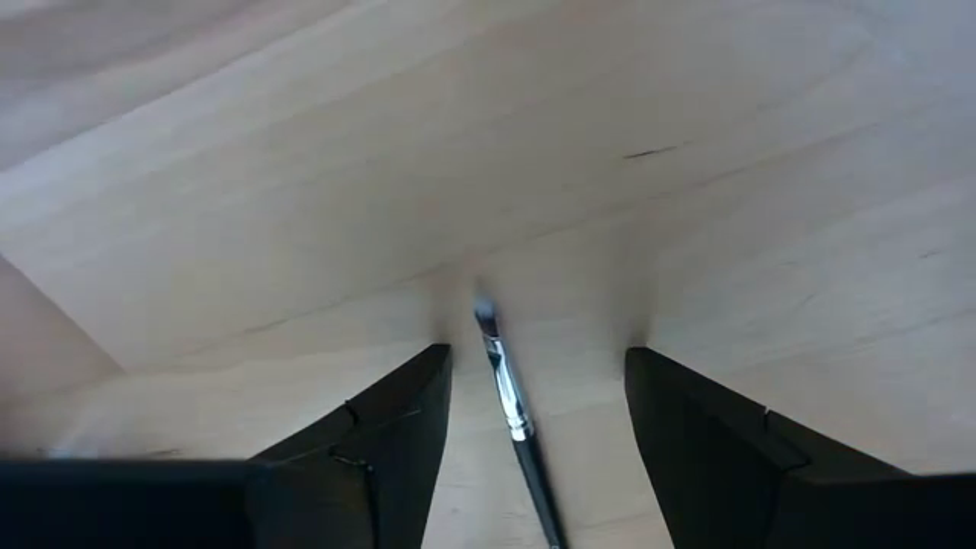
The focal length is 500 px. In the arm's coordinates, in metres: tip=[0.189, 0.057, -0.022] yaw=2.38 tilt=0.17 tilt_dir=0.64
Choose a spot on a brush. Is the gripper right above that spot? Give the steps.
Brush: pixel (511, 412)
Going straight down, the gripper lands at: (538, 365)
Offset right in the image ≈ -0.006 m
Offset up in the image ≈ -0.004 m
Image right, in the arm's axes = (cos(yaw), sin(yaw)) = (cos(2.38), sin(2.38)) = (-0.724, 0.690)
Image up, in the arm's axes = (-sin(yaw), cos(yaw)) = (-0.690, -0.724)
Move = offset right × image right + offset up × image up = -0.006 × (-0.724, 0.690) + (-0.004) × (-0.690, -0.724) = (0.007, -0.001) m
Target = tip + move = (0.189, 0.057) + (0.007, -0.001) = (0.196, 0.056) m
Length of the move = √(0.007² + (-0.001)²) = 0.007 m
Lined up (within 0.02 m)? 0.007 < 0.02, so yes
